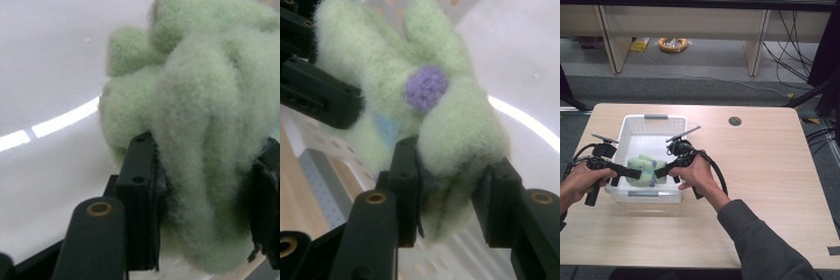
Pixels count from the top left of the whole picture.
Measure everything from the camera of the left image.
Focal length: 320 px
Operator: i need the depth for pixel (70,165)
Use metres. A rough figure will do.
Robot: Estimated at 0.18 metres.
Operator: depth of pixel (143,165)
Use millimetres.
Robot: Maybe 80 millimetres.
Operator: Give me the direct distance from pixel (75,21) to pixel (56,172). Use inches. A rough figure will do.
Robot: 4 inches
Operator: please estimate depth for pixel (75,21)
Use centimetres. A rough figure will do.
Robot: 20 centimetres, roughly.
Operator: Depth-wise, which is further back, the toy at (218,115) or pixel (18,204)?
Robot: Pixel (18,204), by depth.
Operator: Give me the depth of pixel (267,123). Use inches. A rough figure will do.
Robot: Its depth is about 3 inches.
